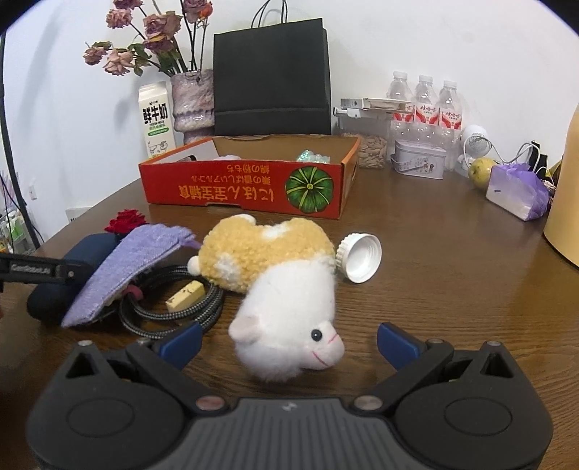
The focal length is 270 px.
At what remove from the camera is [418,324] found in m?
0.180

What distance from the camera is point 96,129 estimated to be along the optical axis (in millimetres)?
708

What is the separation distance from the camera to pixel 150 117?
497mm

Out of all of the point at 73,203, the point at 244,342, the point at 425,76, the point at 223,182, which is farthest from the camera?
the point at 73,203

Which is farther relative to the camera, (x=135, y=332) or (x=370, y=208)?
(x=370, y=208)

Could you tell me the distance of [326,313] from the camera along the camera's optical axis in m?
0.141

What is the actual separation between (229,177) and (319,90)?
28.6 centimetres

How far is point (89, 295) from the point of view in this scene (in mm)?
165

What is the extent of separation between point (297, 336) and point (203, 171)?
28.9 centimetres

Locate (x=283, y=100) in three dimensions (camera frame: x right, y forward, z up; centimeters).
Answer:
(-1.4, 48.2, 32.8)

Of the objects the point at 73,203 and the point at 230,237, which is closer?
the point at 230,237

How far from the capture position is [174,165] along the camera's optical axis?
34.6 centimetres

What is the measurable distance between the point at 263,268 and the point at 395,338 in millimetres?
94

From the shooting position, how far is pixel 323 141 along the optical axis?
47.4 cm

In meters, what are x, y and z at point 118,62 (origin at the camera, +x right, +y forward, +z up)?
(-0.371, 0.368, 0.427)

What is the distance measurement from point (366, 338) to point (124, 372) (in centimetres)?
14.9

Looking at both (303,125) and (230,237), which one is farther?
(303,125)

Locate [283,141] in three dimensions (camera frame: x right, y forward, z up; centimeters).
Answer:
(-1.4, 50.0, 23.9)

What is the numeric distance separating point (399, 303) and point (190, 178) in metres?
0.313

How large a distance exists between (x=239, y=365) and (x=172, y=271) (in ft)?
0.381

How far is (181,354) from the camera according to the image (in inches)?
4.01

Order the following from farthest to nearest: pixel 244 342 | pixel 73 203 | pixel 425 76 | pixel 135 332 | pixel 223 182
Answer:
pixel 73 203 > pixel 425 76 > pixel 223 182 > pixel 135 332 > pixel 244 342

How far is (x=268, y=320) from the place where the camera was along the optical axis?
13.3cm
